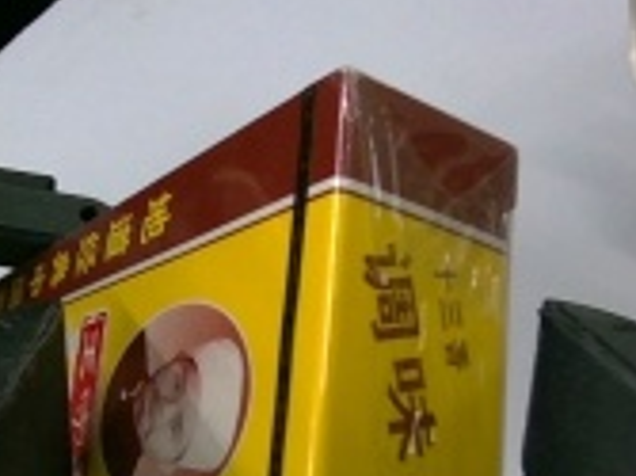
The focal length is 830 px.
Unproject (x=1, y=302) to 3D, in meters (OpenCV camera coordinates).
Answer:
(-0.058, 0.012, 0.147)

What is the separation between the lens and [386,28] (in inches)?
13.38

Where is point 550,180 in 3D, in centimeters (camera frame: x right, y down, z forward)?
(6.9, -1.7, 25.9)

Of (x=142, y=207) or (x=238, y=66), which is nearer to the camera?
(x=142, y=207)

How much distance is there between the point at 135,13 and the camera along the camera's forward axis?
43.2 cm

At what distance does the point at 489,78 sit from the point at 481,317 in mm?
246

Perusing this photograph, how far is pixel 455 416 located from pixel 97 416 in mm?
50

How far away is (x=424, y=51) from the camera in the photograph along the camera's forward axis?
12.63 inches

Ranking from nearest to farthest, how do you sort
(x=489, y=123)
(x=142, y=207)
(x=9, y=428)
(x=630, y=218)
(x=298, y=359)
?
(x=298, y=359) → (x=9, y=428) → (x=142, y=207) → (x=630, y=218) → (x=489, y=123)

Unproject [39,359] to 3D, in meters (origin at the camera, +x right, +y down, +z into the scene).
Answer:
(-0.032, 0.014, 0.092)

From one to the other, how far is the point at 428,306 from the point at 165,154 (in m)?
0.293

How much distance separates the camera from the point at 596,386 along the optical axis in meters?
0.106

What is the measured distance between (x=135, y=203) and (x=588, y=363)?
0.201ft

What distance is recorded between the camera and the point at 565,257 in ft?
0.788

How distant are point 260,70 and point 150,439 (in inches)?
11.66

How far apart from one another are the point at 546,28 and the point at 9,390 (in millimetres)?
260

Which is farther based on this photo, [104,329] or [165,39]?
[165,39]

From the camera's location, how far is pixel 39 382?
0.300 feet

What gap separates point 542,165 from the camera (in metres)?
0.264

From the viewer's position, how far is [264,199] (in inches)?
2.61

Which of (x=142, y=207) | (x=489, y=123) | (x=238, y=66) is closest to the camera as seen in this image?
(x=142, y=207)

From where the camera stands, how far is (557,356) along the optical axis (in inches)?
4.49
